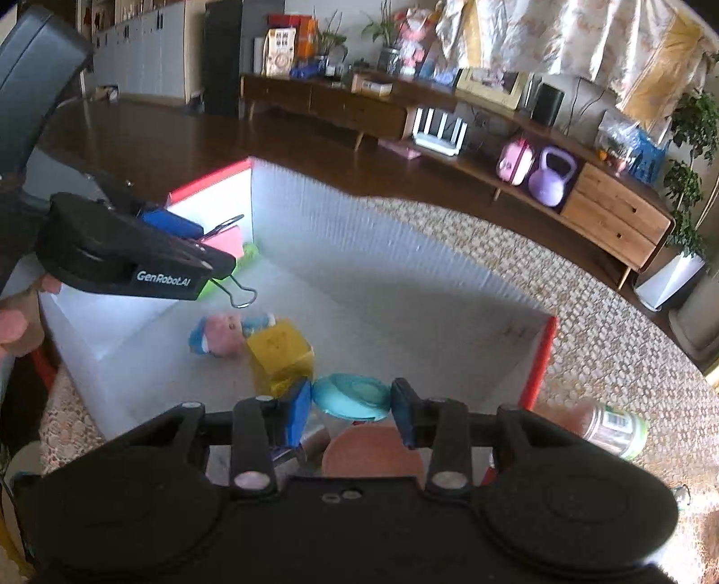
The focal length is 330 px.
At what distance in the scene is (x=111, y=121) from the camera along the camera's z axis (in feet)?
6.739

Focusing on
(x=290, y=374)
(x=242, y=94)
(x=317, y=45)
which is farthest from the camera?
(x=242, y=94)

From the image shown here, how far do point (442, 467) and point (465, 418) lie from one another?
26 mm

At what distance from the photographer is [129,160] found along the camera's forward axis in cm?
153.7

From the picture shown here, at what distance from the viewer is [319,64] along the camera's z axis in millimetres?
1652

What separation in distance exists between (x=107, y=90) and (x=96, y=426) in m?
4.432

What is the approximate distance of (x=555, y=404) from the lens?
26.5 centimetres

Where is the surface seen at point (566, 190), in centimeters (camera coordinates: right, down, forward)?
(95.4, -52.1, 121.8)

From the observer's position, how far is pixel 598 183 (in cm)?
107.3

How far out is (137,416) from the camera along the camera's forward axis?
20.7 centimetres

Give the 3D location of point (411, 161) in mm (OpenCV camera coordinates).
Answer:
(322, -804, 1727)

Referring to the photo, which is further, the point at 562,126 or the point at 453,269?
the point at 562,126

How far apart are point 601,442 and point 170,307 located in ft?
1.326

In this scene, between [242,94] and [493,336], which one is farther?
[242,94]

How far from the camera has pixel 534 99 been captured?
1235mm

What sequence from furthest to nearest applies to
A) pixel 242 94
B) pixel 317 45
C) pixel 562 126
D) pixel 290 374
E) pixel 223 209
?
pixel 242 94 > pixel 317 45 > pixel 562 126 > pixel 223 209 > pixel 290 374

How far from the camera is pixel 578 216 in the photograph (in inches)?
47.81

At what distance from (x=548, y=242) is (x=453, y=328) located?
4.808 feet

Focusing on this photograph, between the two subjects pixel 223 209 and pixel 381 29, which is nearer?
pixel 223 209

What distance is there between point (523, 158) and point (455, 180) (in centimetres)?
45.6

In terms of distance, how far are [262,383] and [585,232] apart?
1.567 m

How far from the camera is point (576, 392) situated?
0.277 meters

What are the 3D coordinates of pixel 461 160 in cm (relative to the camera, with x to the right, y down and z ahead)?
(53.1, -72.2, 148.5)
